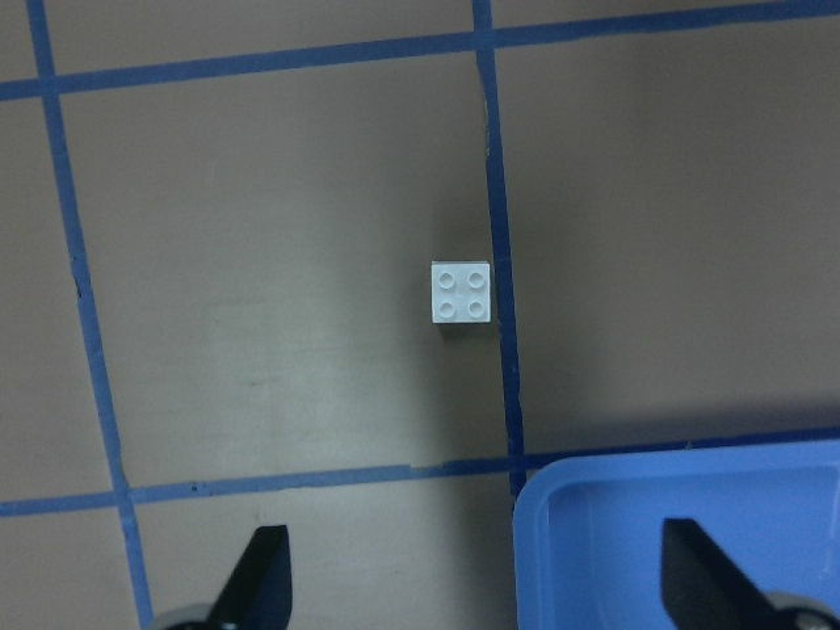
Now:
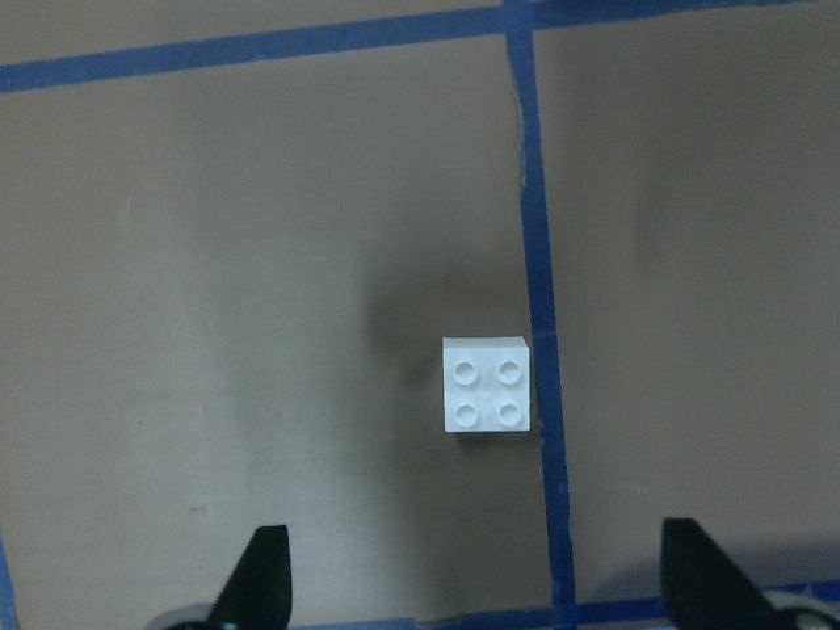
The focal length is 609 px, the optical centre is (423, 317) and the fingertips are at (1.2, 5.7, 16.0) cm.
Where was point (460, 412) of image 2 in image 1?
[442, 308]
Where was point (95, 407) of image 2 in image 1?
[184, 310]
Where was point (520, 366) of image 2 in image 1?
[483, 276]
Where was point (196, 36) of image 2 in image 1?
[264, 49]
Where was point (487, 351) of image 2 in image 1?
[461, 266]
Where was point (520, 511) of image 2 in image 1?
[485, 386]
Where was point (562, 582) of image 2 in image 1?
[514, 437]
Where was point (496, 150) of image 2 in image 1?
[469, 131]
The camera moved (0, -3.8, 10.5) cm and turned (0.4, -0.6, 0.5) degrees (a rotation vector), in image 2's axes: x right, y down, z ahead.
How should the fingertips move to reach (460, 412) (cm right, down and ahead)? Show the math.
In image 1: (442, 308)
Lens distortion: small
Without the rotation = (442, 308) rotated by (-0.4, 0.6, -0.5) degrees = (448, 312)
Disparity in y = 312 − 412 = -100 px
Pixels from centre = 312 − 317 = -5 px
Depth = (focal length × move down − pixels from centre × move ahead) / disparity = (609 × (-3.8) − (-5) × 10.5) / (-100) = (-2314.2 − (-52.5)) / (-100) = -2261.7 / (-100) = 22.6 cm
Right of the camera = (x − centre x) × depth / focal length = (460 − 423) × 22.6 / 609 = 1.4 cm
Down from the camera = (y − centre y) × depth / focal length = (412 − 317) × 22.6 / 609 = 3.5 cm
Offset = (right, down, depth) − fingertips = (1.4, 3.5, 22.6) − (1.2, 5.7, 16.0) = (0.2, -2.2, 6.6) cm
Between the fingers? no
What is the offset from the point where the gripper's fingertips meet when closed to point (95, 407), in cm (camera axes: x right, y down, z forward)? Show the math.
In image 1: (184, 310)
Lens distortion: small
Without the rotation = (184, 310) rotated by (-0.4, 0.6, -0.5) degrees = (191, 316)
Disparity in x = 191 − 95 = 96 px
Pixels from centre = 191 − 423 = -232 px
Depth = (focal length × move right − pixels from centre × move ahead) / disparity = (609 × 0 − (-232) × 10.5) / 96 = (0 − (-2436)) / 96 = 2436 / 96 = 25.4 cm
Right of the camera = (x − centre x) × depth / focal length = (95 − 423) × 25.4 / 609 = -13.7 cm
Down from the camera = (y − centre y) × depth / focal length = (407 − 317) × 25.4 / 609 = 3.8 cm
Offset = (right, down, depth) − fingertips = (-13.7, 3.8, 25.4) − (1.2, 5.7, 16.0) = (-14.9, -1.9, 9.4) cm
Between the fingers? no
